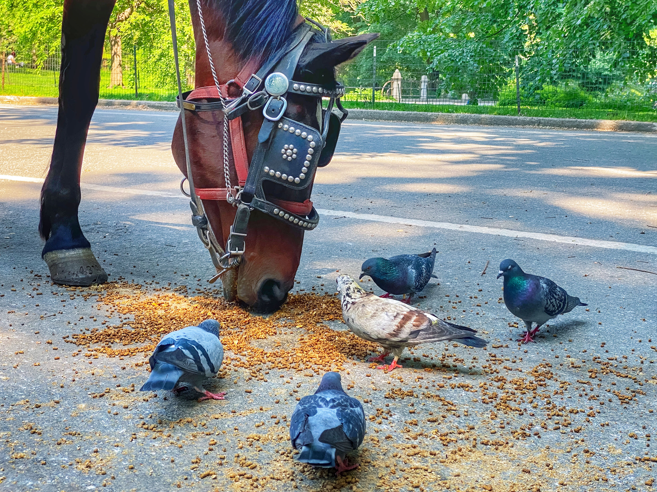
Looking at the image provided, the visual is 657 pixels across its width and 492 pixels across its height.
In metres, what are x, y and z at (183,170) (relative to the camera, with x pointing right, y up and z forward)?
(-0.67, 0.35, 3.16)

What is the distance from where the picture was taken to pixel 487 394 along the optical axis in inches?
109

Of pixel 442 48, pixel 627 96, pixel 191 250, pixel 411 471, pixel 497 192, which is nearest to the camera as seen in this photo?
pixel 411 471

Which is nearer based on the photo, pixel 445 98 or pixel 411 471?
pixel 411 471

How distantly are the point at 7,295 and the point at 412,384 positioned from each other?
239cm

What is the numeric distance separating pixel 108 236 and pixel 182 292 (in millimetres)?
1642

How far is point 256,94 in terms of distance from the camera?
2.82m

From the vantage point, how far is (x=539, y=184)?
7.72 meters

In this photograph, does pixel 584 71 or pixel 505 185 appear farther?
pixel 584 71

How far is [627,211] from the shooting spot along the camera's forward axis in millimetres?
6245

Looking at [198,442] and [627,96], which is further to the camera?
[627,96]

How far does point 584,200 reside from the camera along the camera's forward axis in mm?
6756

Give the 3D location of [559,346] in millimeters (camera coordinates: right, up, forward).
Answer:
(1140, -495, 3375)

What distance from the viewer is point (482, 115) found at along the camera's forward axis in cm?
1701

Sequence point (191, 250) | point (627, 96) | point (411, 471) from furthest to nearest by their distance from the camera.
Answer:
point (627, 96) > point (191, 250) > point (411, 471)

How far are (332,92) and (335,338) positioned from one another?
1193mm

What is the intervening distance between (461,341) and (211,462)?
1285 mm

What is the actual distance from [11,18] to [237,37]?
29.2m

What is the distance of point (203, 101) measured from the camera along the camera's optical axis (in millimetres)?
3005

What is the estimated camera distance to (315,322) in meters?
3.51

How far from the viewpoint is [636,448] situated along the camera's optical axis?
7.79 feet

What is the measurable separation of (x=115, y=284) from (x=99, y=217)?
202cm

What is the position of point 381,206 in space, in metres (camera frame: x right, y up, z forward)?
(0.50, 0.37, 6.49)
